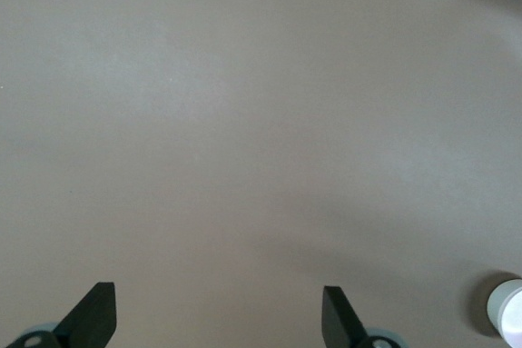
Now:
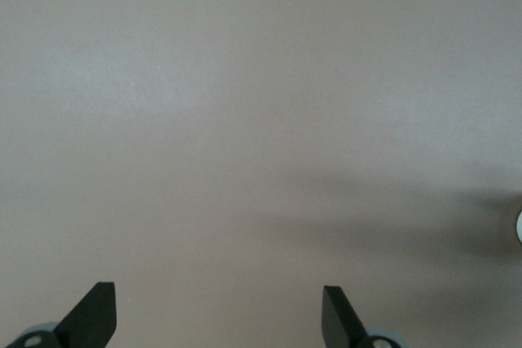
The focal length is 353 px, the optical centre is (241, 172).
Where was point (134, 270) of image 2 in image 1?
[107, 271]
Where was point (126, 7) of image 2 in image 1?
[151, 17]
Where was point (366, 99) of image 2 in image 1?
[365, 150]
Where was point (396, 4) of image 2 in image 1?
[410, 65]
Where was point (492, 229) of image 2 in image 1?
[465, 300]
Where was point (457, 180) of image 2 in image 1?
[439, 245]
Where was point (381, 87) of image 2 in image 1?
[382, 141]
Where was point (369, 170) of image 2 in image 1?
[355, 219]
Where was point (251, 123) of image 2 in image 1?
[249, 150]
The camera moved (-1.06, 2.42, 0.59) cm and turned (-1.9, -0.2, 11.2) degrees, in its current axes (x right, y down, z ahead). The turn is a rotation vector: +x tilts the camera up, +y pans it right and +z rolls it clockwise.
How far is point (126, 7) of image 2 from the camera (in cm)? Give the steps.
In image 1: (151, 17)
Lens distortion: small
Corrected for the turn = (151, 17) rotated by (1.9, 0.2, -11.2) degrees = (121, 24)
Shift in y = 24 - 7 = 17 px
Pixels from centre = 24 - 172 = -148 px
Depth = (focal length × move down - pixels from centre × move ahead) / shift = (353 × 2.42 - (-148) × 0.59) / 17 = (854.26 - (-87.32)) / 17 = 941.58 / 17 = 55.4 cm
